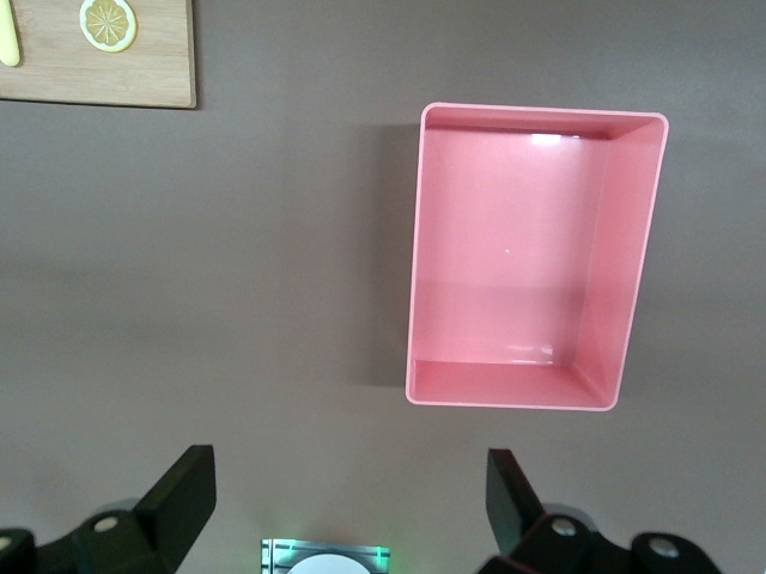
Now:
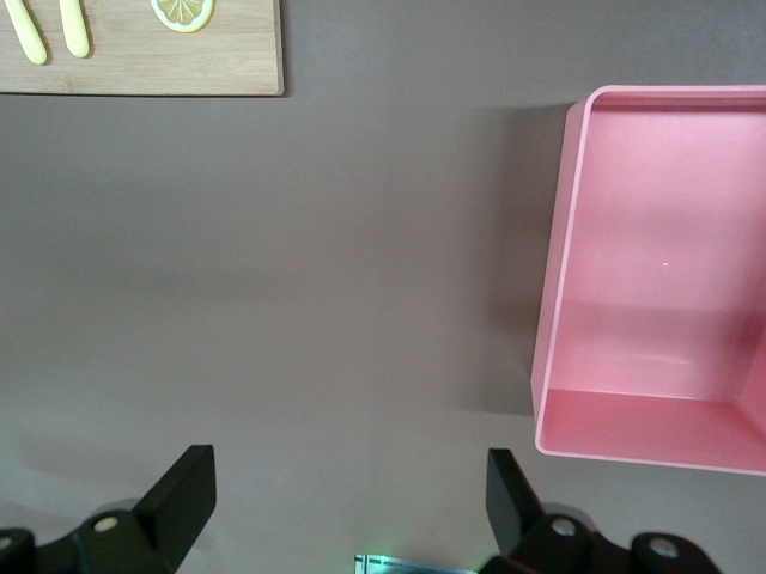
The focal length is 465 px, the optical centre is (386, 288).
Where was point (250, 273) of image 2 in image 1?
[163, 262]
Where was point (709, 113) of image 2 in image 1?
[525, 133]
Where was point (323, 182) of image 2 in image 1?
[229, 182]
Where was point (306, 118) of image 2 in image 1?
[215, 128]
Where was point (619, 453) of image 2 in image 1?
[474, 401]
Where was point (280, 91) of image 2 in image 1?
[193, 104]
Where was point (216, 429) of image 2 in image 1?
[124, 418]
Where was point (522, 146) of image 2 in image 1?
[391, 155]
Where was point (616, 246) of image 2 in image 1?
[469, 237]
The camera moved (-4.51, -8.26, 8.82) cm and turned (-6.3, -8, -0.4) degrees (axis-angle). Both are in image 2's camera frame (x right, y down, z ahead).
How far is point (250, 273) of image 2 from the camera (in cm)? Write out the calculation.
Same point in image 1: (163, 262)
Lens distortion: small
With the camera's turn undone = (163, 262) rotated by (6.3, 8, 0.4) degrees = (237, 212)
Disparity in y = 212 - 273 = -61 px
Pixels from centre = 212 - 288 = -76 px
Depth = (focal length × move down - pixels from centre × move ahead) / disparity = (465 × (-8.26) - (-76) × 8.82) / (-61) = (-3840.9 - (-670.32)) / (-61) = -3170.58 / (-61) = 52.0 cm
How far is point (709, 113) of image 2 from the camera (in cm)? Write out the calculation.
Same point in image 1: (525, 133)
Lens distortion: small
With the camera's turn undone = (525, 133) rotated by (6.3, 8, 0.4) degrees = (609, 64)
Disparity in x = 609 - 709 = -100 px
Pixels from centre = 609 - 386 = 223 px
Depth = (focal length × move right - pixels from centre × move ahead) / disparity = (465 × (-4.51) - 223 × 8.82) / (-100) = (-2097.15 - 1966.86) / (-100) = -4064.01 / (-100) = 40.6 cm
